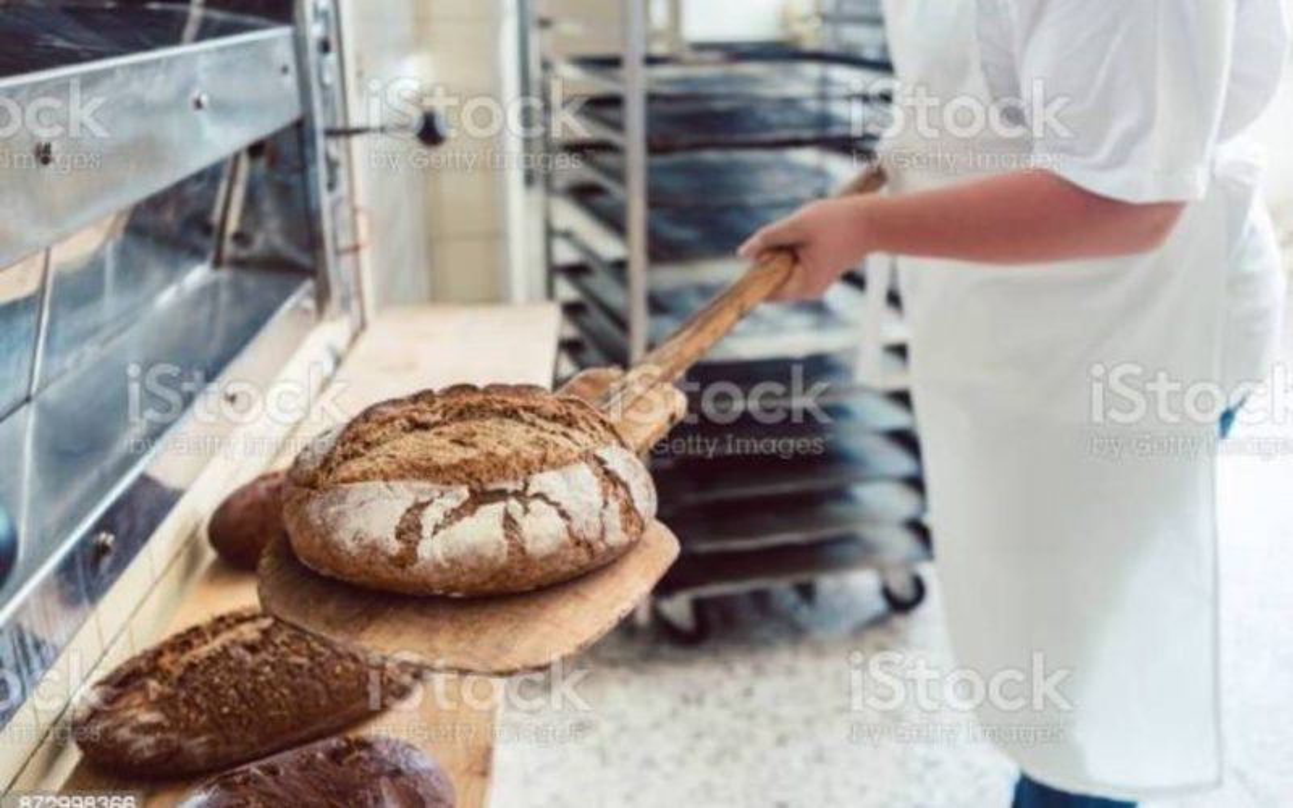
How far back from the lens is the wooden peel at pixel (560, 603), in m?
1.19
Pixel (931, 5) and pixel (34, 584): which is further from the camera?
pixel (931, 5)
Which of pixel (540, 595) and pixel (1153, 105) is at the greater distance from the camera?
pixel (1153, 105)
